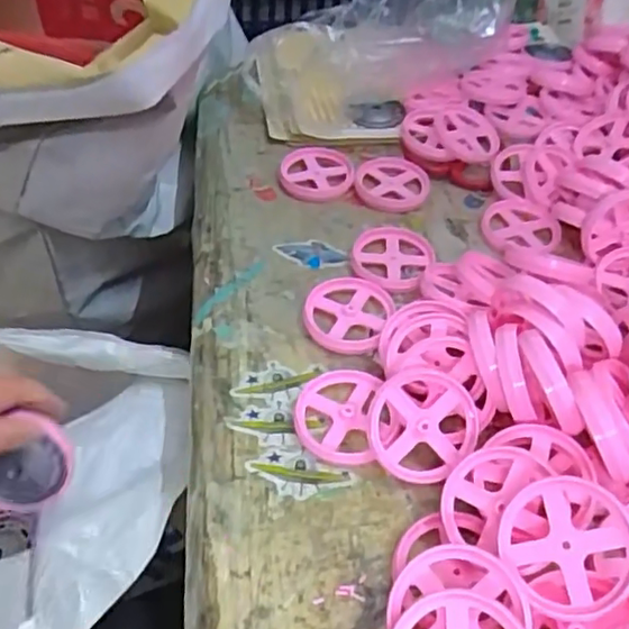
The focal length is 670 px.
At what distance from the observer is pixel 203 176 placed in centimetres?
60.7

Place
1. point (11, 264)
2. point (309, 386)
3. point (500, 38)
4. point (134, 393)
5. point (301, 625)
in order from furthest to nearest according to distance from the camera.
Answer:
point (500, 38), point (11, 264), point (134, 393), point (309, 386), point (301, 625)

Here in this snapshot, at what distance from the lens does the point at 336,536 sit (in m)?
0.363

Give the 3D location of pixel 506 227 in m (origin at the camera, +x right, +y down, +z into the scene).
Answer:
(0.161, -0.073, 0.553)

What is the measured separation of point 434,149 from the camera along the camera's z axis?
0.601 metres

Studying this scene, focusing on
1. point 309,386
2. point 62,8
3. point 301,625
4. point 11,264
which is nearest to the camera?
point 301,625

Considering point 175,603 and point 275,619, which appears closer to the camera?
point 275,619

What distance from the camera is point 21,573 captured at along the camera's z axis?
381 mm

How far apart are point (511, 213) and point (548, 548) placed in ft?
1.067

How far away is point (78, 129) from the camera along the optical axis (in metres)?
0.500

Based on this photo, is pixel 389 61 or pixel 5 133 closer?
pixel 5 133

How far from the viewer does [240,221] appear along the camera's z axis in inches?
21.76

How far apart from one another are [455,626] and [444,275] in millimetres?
262

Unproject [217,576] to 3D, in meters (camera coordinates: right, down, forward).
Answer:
(-0.050, 0.136, 0.348)

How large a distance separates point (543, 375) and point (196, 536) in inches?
8.33

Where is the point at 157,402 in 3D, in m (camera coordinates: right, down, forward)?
(-0.114, 0.064, 0.491)

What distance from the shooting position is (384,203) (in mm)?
574

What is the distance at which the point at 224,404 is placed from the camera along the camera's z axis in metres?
0.422

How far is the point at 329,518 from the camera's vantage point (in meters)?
0.370

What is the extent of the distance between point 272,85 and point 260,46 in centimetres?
8.7

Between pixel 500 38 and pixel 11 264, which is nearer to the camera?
pixel 11 264

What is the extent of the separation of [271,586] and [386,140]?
451 millimetres

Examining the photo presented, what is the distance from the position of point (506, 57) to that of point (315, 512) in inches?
22.79
